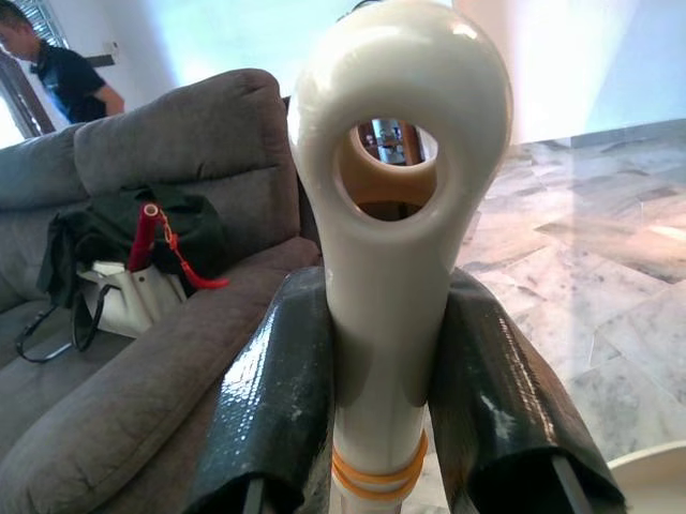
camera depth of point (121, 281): 87.8 centimeters.
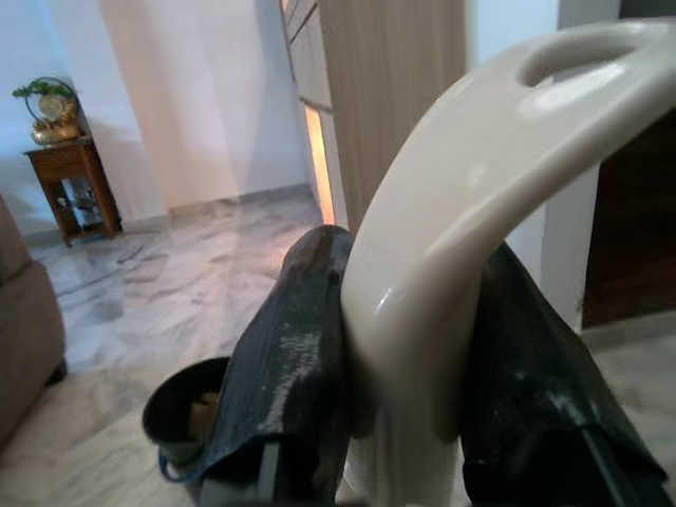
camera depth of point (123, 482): 100.5 centimeters.
